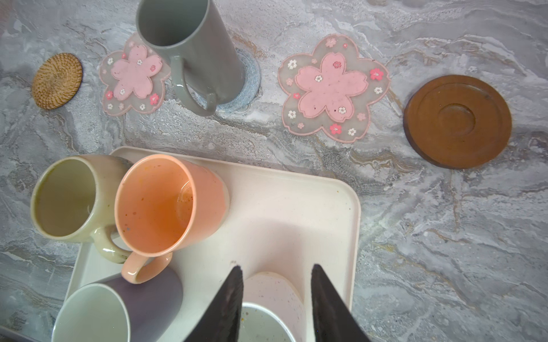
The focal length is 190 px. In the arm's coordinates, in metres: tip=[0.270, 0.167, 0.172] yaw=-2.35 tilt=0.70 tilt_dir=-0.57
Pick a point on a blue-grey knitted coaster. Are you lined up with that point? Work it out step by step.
Blue-grey knitted coaster: at (249, 86)
Spot straight below the gripper: (294, 236)
Offset right in the picture ≈ -0.063 m
Offset up in the picture ≈ 0.203 m
Picture right, in the arm's axes = (cos(yaw), sin(yaw)) = (cos(-2.35), sin(-2.35)) = (-0.703, -0.711)
Picture up, in the arm's axes = (-sin(yaw), cos(yaw)) = (0.711, -0.703)
Move = offset right × picture right + offset up × picture up = -0.063 × (-0.703, -0.711) + 0.203 × (0.711, -0.703) = (0.189, -0.098) m
Goal = tip + move = (0.270, 0.167) + (0.189, -0.098) = (0.459, 0.069) m
Length of the move = √(0.189² + (-0.098)²) = 0.213 m
Lined up (within 0.02 m)? 0.213 ≥ 0.02, so no
